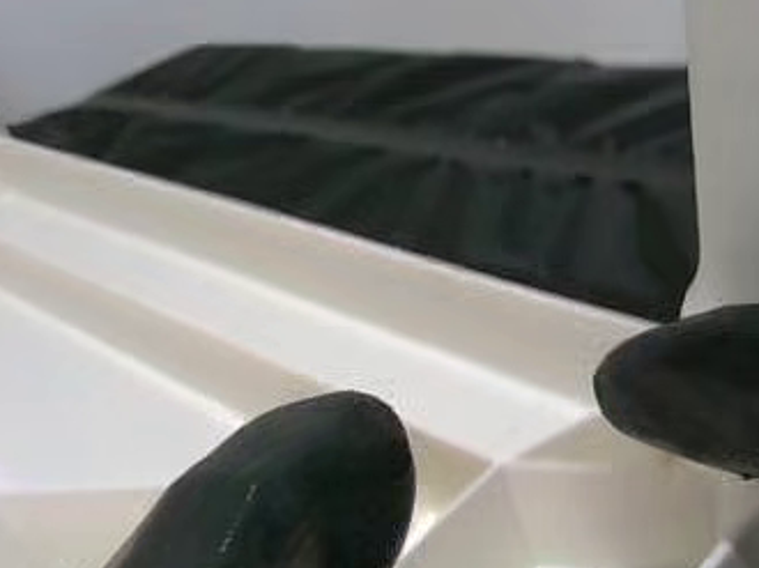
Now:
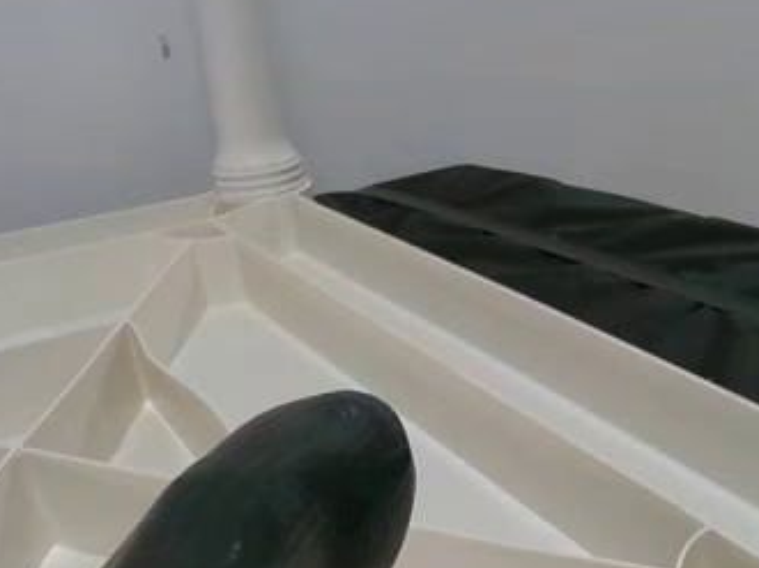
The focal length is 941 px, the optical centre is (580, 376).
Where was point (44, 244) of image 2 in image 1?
out of view
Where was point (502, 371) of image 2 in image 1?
[225, 282]
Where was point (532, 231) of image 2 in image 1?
[263, 112]
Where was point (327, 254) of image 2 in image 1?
[33, 191]
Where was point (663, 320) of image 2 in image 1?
[397, 184]
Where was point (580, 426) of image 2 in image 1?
[306, 323]
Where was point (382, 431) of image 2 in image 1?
on the gripper
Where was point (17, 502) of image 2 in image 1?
out of view
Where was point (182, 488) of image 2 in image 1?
on the gripper
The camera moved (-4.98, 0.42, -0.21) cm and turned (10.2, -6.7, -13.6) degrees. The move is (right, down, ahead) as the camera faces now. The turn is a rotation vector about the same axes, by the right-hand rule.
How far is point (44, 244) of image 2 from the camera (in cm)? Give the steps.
In image 1: out of view, so can't triangulate
Estimated depth ≈ 39.8 cm
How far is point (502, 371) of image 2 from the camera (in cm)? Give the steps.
In image 1: (225, 282)
Lens distortion: small
With the camera's turn undone = (225, 282) rotated by (-10.2, 6.7, 13.6) degrees = (359, 384)
Shift in x = 359 − 502 = -143 px
Pixels from centre = 359 − 580 = -221 px
Depth = (focal length × move right − pixels from centre × move ahead) / shift = (941 × (-4.98) − (-221) × (-0.21)) / (-143) = (-4686.18 − 46.41) / (-143) = -4732.59 / (-143) = 33.1 cm
